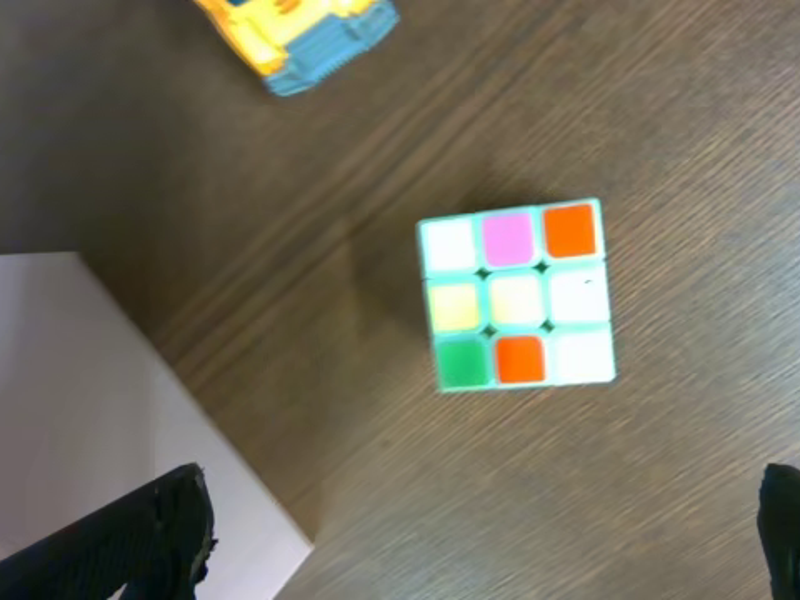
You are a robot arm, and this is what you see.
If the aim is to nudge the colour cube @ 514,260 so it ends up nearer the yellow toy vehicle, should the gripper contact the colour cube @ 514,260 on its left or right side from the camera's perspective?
right

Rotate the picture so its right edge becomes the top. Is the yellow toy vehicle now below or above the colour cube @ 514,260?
below

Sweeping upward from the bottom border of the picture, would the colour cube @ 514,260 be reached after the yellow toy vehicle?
no

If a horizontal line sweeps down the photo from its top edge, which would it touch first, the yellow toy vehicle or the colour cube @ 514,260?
the yellow toy vehicle

